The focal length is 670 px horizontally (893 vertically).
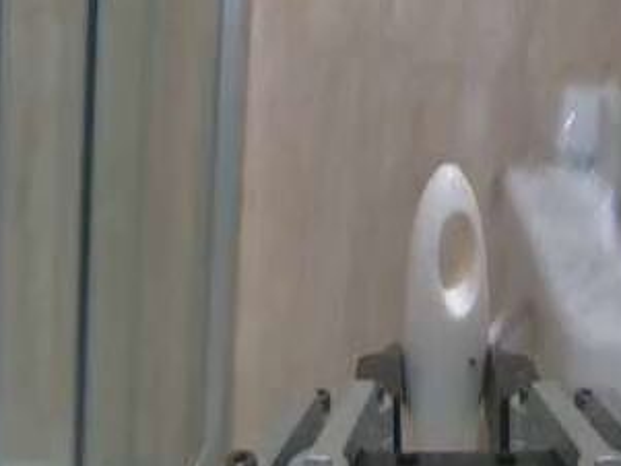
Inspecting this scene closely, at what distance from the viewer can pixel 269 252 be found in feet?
2.924

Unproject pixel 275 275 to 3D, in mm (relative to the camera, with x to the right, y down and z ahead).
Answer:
(-43, 39, 890)

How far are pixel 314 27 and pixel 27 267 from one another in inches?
18.47

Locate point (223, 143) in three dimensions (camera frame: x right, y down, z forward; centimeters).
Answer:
(-11.0, -8.9, 89.4)

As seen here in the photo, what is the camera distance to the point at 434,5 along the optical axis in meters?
0.849

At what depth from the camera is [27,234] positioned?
0.500 m

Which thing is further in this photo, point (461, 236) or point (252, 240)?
point (252, 240)

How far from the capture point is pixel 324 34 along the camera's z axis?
2.860 feet

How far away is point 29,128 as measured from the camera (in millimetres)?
478

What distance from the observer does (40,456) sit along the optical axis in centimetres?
57.6

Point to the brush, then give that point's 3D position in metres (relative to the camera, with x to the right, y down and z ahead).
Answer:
[448, 283], at (0.038, 0.010, 0.183)

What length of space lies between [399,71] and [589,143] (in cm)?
27.0

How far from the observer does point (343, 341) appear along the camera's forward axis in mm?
883

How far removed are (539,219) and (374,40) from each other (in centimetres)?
38.9

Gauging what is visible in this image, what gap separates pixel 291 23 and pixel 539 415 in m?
0.771

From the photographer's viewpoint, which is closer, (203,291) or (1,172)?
(1,172)

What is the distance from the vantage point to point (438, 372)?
181mm

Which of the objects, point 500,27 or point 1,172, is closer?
point 1,172
